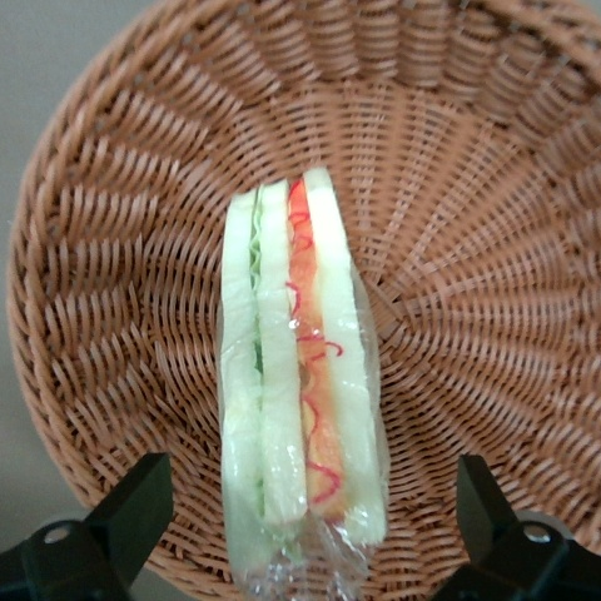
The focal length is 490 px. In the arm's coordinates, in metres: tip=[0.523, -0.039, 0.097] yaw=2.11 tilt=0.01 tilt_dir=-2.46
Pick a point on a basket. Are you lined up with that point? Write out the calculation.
Basket: at (527, 207)
Going straight down, the gripper lands at: (318, 462)
Error right in the image ≈ 0.096 m
Error up in the image ≈ 0.087 m
Image right, in the arm's axes = (cos(yaw), sin(yaw)) = (cos(2.11), sin(2.11)) = (-0.513, 0.858)
Image up, in the arm's axes = (-sin(yaw), cos(yaw)) = (-0.858, -0.513)
Move = error right × image right + error up × image up = 0.096 × (-0.513, 0.858) + 0.087 × (-0.858, -0.513) = (-0.124, 0.038) m
Target = tip + move = (0.523, -0.039) + (-0.124, 0.038) = (0.399, -0.001) m
Distance to move = √((-0.124)² + 0.038²) = 0.130 m
Lined up (within 0.02 m)? 0.130 ≥ 0.02, so no
